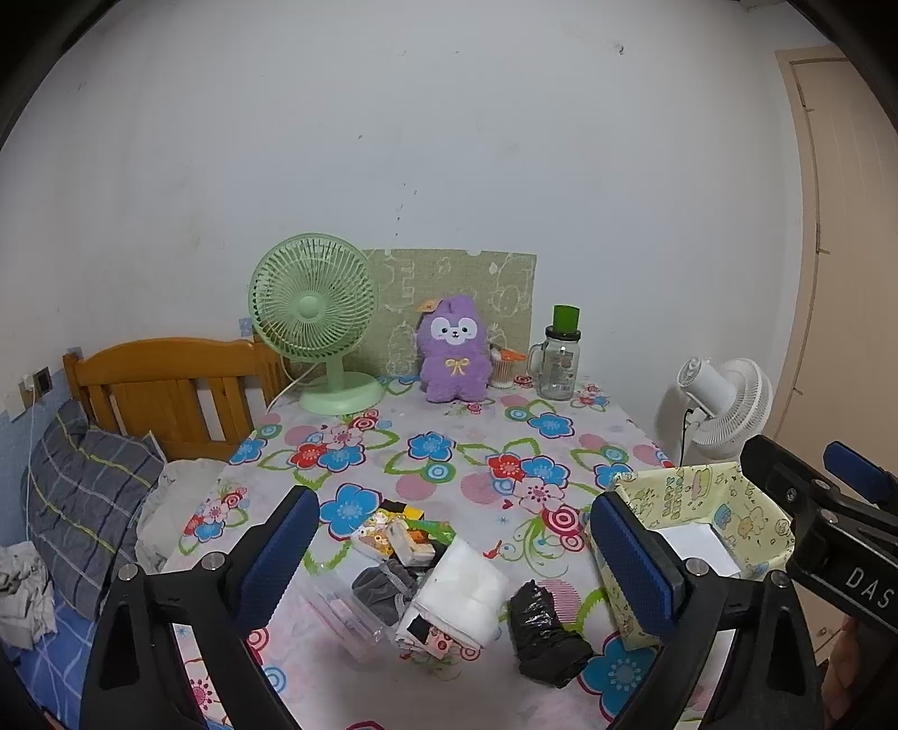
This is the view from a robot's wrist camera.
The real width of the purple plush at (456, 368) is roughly 12.5 centimetres.
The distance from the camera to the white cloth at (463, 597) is 24.7 centimetres.
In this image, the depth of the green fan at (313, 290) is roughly 47.4 centimetres.
